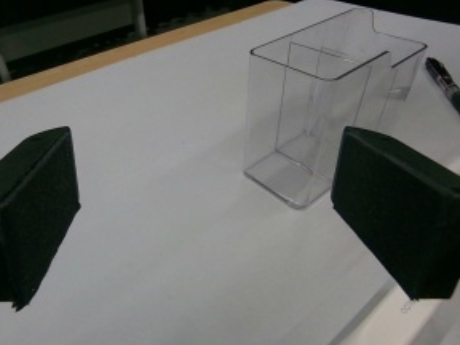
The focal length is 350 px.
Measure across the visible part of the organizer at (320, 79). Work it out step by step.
Real size ≈ 16.5 cm
Opposite edges: (259, 184), (370, 10)
Size in pixels = √((370 − 259)² + (184 − 10)²) = 206 px
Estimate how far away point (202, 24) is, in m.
0.623
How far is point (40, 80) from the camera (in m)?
0.498
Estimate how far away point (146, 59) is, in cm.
48.6
